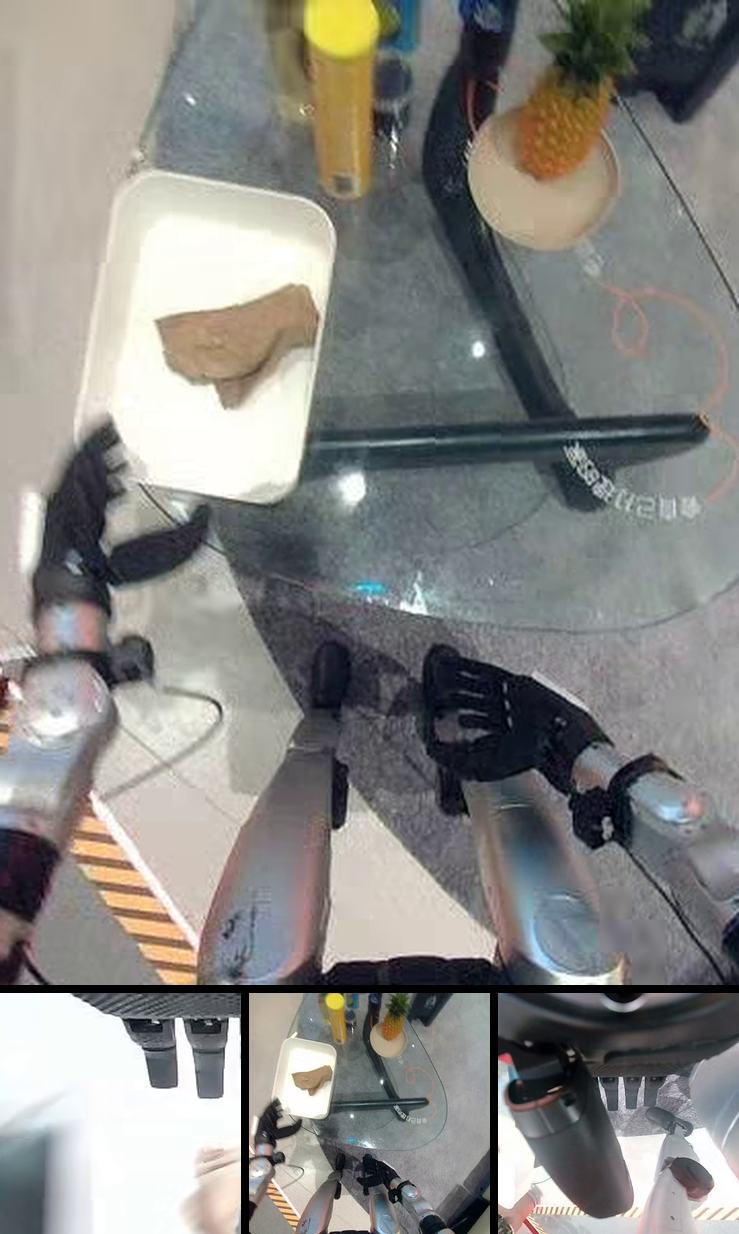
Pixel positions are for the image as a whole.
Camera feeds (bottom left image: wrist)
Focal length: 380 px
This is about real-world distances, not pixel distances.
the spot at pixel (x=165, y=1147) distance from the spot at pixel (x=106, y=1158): 8 centimetres
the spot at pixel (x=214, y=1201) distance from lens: 38 centimetres
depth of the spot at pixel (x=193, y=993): 7 centimetres
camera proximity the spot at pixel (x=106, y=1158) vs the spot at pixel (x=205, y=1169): The spot at pixel (x=106, y=1158)
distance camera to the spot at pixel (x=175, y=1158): 38 centimetres
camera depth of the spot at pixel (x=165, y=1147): 38 centimetres
